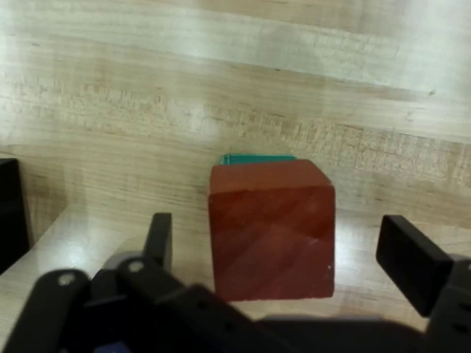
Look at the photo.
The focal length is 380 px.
the orange block @ x=272, y=243 grasp width ... 4.7 centimetres
